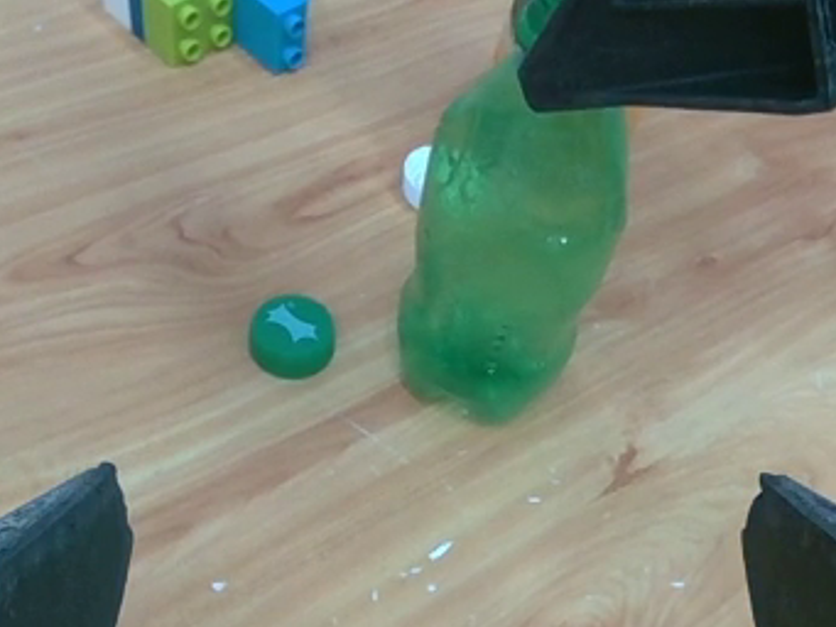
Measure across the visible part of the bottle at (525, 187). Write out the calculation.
True size: about 5.6 cm
Edge pixels: (430, 167), (626, 210)
Apparent size = sqrt((626 - 430)^2 + (210 - 167)^2) = 201 px
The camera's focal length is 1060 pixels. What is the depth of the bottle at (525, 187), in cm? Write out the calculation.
Depth = focal length * true size / apparent size = 1060 * 5.6 / 201 = 29.5 cm
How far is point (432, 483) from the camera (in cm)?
35.3
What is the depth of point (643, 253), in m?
0.432
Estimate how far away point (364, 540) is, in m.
0.338
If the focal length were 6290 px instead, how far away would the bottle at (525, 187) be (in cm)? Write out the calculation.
Depth = focal length * true size / apparent size = 6290 * 5.6 / 201 = 175.2 cm
